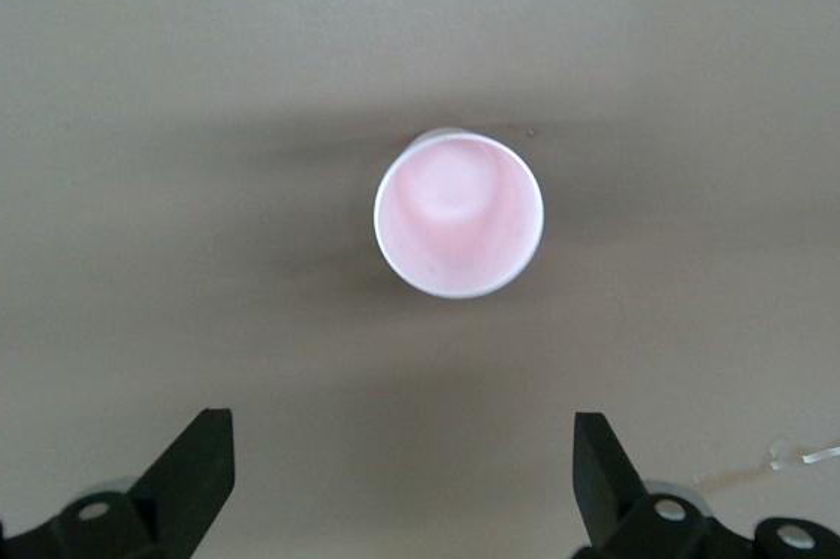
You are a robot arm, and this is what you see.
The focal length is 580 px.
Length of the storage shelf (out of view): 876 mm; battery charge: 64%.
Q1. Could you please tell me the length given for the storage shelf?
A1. The storage shelf's length is given as 876 mm.

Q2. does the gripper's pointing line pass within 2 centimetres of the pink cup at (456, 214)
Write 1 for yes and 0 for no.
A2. 0

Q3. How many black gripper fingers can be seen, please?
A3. Two

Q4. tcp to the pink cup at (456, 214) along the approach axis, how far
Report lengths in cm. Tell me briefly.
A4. Around 17.4 centimetres forward.

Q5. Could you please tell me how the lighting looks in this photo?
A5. Fairly dim, with soft shadows

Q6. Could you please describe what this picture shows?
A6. A round, open container with a white rim and a pale pink inside stands on a plain greyish surface, with two black gripper fingers at the bottom edge.

